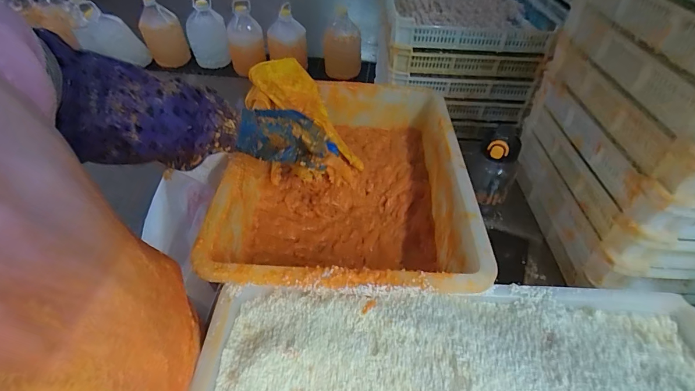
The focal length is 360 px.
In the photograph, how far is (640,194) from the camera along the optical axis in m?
0.505

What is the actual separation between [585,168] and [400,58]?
57.0 cm

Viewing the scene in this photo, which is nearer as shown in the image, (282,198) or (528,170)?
(282,198)

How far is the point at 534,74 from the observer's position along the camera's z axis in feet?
3.436

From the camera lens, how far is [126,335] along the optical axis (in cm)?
25.1

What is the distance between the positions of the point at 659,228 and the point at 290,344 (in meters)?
0.514

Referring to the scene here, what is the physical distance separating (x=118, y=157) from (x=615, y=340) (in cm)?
66.3

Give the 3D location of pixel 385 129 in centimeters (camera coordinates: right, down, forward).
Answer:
(9.6, -16.9, 92.8)

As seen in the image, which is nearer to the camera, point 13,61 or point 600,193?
point 13,61

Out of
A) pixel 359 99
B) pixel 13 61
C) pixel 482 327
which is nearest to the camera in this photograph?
pixel 13 61

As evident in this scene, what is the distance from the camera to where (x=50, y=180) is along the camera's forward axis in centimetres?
24.1

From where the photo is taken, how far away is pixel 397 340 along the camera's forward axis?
0.408 m

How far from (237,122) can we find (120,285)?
291 mm

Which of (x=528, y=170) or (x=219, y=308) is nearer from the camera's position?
(x=219, y=308)

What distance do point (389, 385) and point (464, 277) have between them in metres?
0.158

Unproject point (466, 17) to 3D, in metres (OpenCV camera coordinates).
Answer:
(0.452, -0.675, 1.376)

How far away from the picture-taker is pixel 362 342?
41.3 cm

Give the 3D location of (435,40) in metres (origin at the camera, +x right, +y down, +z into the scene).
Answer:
(0.246, -0.436, 1.020)

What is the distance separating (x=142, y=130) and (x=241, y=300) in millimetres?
251

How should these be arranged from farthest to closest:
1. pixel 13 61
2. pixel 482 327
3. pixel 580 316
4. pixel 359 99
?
pixel 359 99, pixel 580 316, pixel 482 327, pixel 13 61

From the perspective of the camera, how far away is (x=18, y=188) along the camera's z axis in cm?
21.4

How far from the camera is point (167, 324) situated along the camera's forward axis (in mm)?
309

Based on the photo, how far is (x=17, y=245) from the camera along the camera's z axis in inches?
7.86
